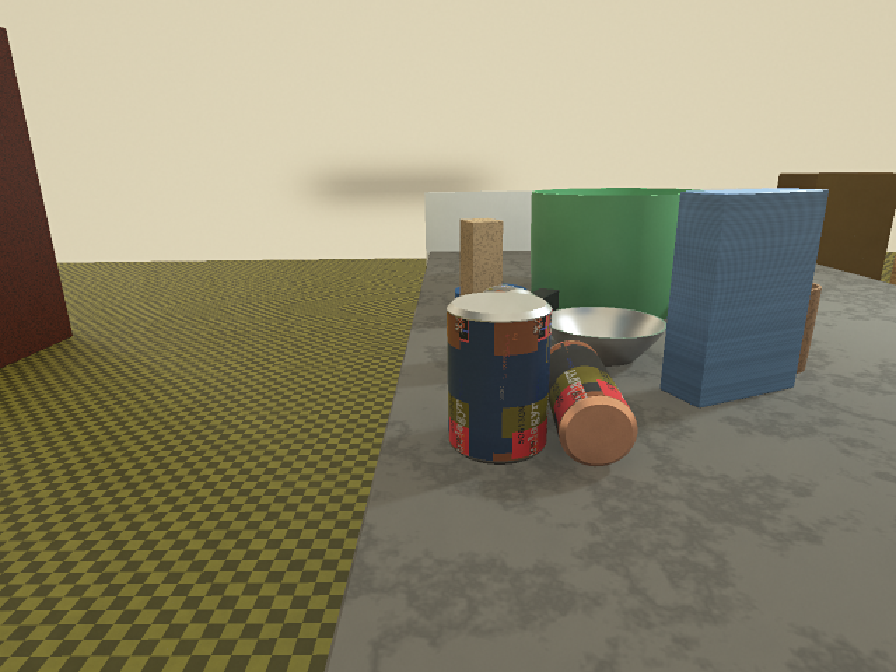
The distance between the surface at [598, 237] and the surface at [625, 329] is 14.3 cm.
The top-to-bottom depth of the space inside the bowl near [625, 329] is 3.4 cm.
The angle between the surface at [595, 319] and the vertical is 35°.
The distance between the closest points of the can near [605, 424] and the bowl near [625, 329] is 5.0 cm.
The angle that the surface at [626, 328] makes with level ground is 52°.
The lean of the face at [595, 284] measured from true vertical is 3°.
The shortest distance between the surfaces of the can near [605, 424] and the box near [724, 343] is 6.2 cm.
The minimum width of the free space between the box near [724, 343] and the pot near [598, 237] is 19.3 cm.
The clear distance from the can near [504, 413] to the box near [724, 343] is 14.9 cm.
